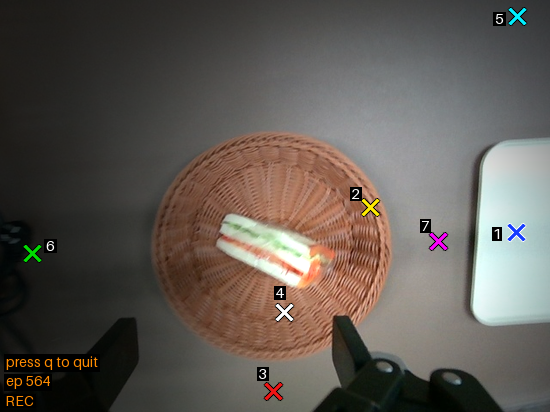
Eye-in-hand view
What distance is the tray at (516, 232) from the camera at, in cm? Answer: Roughly 46.7 cm from the viewpoint.
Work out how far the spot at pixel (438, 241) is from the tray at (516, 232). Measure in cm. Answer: It's about 11.0 cm.
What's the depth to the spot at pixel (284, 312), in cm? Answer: The camera is 47.1 cm from the spot at pixel (284, 312).
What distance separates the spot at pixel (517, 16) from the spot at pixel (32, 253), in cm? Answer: They're about 70.8 cm apart.
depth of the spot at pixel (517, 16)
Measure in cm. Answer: That's 41.3 cm.
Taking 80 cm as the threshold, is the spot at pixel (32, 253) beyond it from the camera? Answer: No.
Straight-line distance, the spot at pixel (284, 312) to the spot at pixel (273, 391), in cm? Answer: It comes to 14.4 cm.
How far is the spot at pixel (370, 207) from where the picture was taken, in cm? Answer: Maybe 40.4 cm.
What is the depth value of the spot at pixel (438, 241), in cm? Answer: I'd estimate 47.0 cm.
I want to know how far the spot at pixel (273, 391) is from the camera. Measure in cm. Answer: Depth: 51.5 cm.
